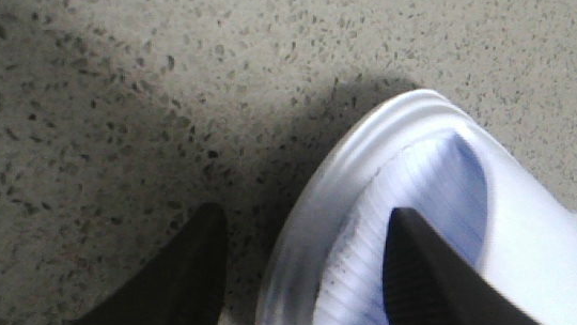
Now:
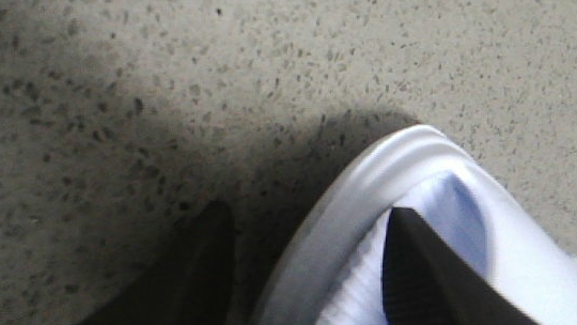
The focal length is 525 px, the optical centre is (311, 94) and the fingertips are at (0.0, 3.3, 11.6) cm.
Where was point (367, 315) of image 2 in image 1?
[370, 274]
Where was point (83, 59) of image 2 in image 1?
[123, 18]
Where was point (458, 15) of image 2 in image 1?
out of view
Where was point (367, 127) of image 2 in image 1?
[376, 91]
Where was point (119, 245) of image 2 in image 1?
[156, 184]
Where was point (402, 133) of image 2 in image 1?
[406, 94]
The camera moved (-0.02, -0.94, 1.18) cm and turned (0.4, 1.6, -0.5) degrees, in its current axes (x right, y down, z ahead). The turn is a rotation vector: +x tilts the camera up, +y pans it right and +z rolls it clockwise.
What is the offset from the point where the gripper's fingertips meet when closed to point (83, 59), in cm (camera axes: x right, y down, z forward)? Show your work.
In image 1: (123, 18)
Lens distortion: small
With the camera's turn undone = (123, 18) rotated by (-0.4, -1.6, 0.5) degrees = (107, 19)
Disparity in y = 19 − 59 = -40 px
Pixels from centre = 19 − 94 = -75 px
Depth = (focal length × move down − pixels from centre × move ahead) ÷ disparity = (525 × (-0.94) − (-75) × 1.18) ÷ (-40) = (-493.5 − (-88.5)) ÷ (-40) = -405 ÷ (-40) = 10.1 cm
Right of the camera = (x − centre x) × depth ÷ focal length = (83 − 311) × 10.1 ÷ 525 = -4.4 cm
Down from the camera = (y − centre y) × depth ÷ focal length = (59 − 94) × 10.1 ÷ 525 = -0.7 cm
From the fingertips = (right, down, depth) − fingertips = (-4.4, -0.7, 10.1) − (0.0, 3.3, 11.6) = (-4.4, -4.0, -1.5) cm
Would the fingertips close on that exact spot? no
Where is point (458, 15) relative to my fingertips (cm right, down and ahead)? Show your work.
In image 1: out of view, so can't triangulate
Depth ≈ 17.7 cm
Right of the camera = (x − centre x) × depth ÷ focal length = (458 − 311) × 17.7 ÷ 525 = 5.0 cm
Down from the camera = (y − centre y) × depth ÷ focal length = (15 − 94) × 17.7 ÷ 525 = -2.7 cm
From the fingertips = (right, down, depth) − fingertips = (5.0, -2.7, 17.7) − (0.0, 3.3, 11.6) = (5.0, -6.0, 6.1) cm
Would the fingertips close on that exact spot? no
